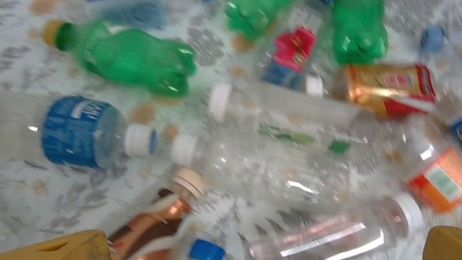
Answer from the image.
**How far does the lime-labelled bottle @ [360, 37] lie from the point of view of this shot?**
Roughly 36.6 cm.

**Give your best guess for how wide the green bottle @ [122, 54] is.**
I'd estimate 5.5 cm.

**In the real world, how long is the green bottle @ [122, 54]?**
16.2 cm.

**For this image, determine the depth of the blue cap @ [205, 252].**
The camera is 28.5 cm from the blue cap @ [205, 252].

